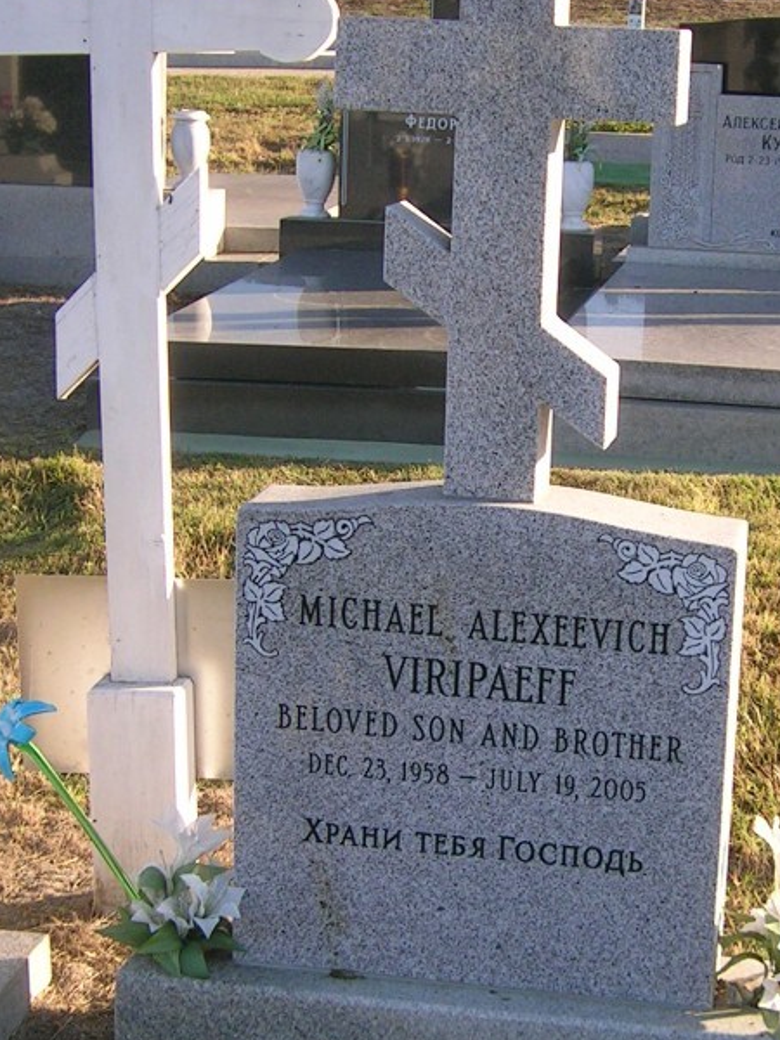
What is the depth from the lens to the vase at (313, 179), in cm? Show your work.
Opposite edges: (315, 149), (315, 218)
Actual size across the view ≈ 26.5 cm
Size in the image = 218 - 149 = 69 px
Focal length ≈ 2350 px
Depth = focal length × actual size / size in the image = 2350 × 26.5 / 69 = 902.5 cm
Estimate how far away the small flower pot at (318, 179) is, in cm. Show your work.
Opposite edges: (314, 149), (314, 218)
Actual size across the view ≈ 26.3 cm
Size in the image = 218 - 149 = 69 px
Depth = focal length × actual size / size in the image = 2350 × 26.3 / 69 = 895.7 cm
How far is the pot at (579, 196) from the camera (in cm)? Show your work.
Opposite edges: (579, 160), (576, 232)
Actual size across the view ≈ 27.3 cm
Size in the image = √((579 - 576)² + (232 - 160)²) = 72 px
Depth = focal length × actual size / size in the image = 2350 × 27.3 / 72 = 891.0 cm
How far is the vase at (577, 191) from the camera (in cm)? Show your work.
Opposite edges: (579, 159), (575, 232)
Actual size across the view ≈ 27.3 cm
Size in the image = √((579 - 575)² + (232 - 159)²) = 73 px
Depth = focal length × actual size / size in the image = 2350 × 27.3 / 73 = 878.8 cm
